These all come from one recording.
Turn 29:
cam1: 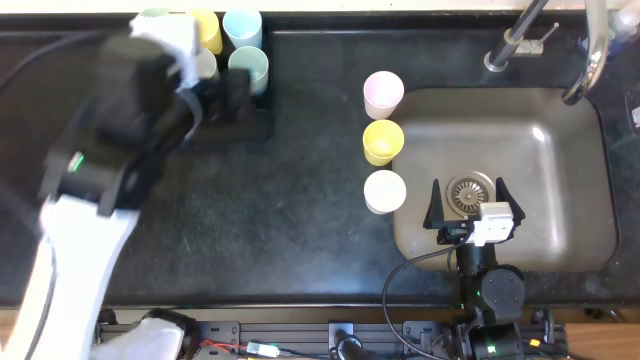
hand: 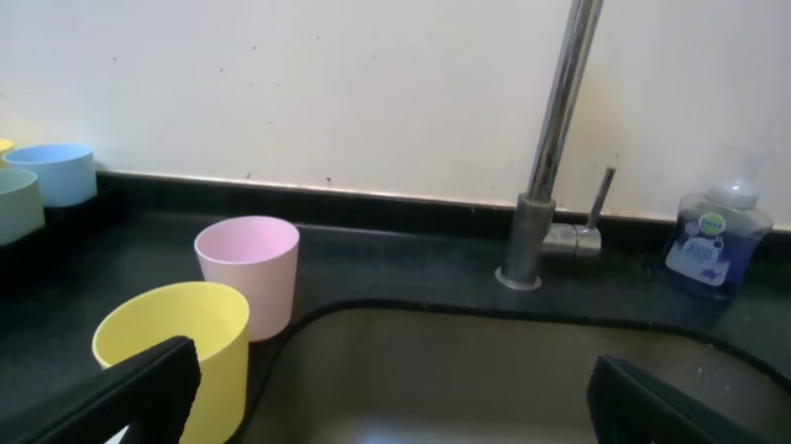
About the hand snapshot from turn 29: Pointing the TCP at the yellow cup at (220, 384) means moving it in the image down.
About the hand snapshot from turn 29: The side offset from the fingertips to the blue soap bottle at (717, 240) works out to 321 millimetres right.
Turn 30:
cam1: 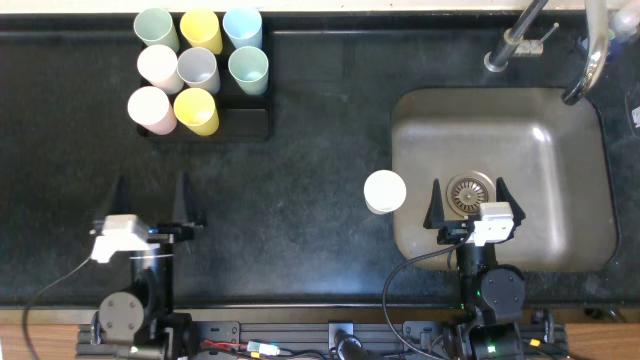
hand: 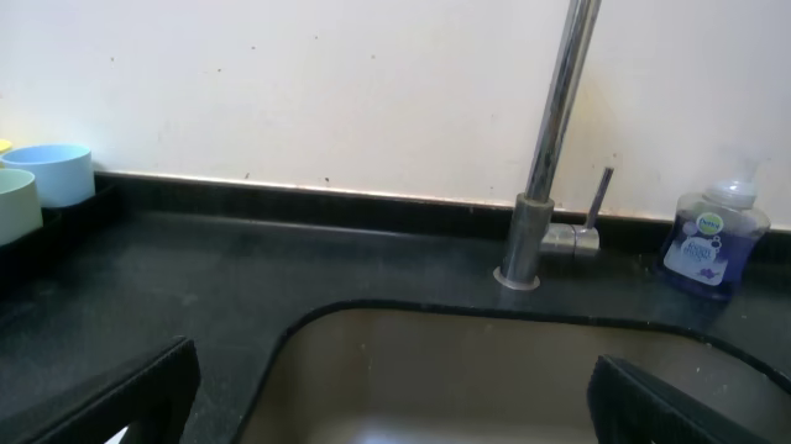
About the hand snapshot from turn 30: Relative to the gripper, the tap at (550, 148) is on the right.
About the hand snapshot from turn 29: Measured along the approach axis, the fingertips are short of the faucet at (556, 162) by 296 millimetres.
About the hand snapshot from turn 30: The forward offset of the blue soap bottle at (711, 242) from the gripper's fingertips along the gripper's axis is 285 millimetres.
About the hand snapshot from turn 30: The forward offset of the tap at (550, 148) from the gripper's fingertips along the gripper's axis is 297 millimetres.
